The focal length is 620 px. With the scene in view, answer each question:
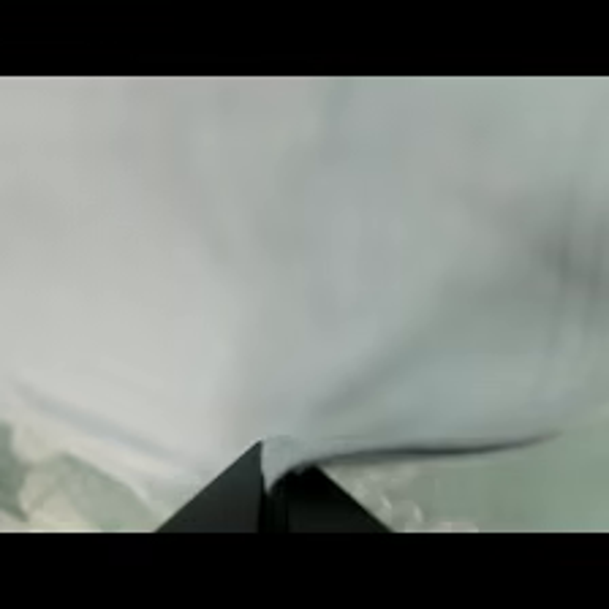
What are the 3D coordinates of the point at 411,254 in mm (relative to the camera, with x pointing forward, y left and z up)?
(175, -41, 24)

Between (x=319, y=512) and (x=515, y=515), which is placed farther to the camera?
(x=515, y=515)

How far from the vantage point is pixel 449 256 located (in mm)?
169

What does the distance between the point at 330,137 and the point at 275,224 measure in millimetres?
36

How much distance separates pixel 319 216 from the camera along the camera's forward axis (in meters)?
0.184

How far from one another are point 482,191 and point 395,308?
0.046 m

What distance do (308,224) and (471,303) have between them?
0.053 meters

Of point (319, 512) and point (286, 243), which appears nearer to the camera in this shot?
point (319, 512)

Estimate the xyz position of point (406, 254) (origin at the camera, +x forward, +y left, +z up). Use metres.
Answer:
(0.175, -0.040, 0.024)

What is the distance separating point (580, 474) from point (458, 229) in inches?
3.14

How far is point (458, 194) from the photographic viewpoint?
0.158 m

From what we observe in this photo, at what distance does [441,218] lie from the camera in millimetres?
164

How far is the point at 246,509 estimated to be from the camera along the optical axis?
143mm

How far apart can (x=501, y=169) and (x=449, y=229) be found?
0.82 inches

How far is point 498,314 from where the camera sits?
0.172 meters

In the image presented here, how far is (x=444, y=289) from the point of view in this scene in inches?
6.91

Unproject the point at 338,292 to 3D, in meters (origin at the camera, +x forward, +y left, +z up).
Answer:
(0.196, -0.023, 0.015)

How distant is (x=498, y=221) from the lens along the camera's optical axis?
0.511ft

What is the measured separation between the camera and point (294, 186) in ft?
0.597

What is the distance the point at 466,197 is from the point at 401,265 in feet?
0.094
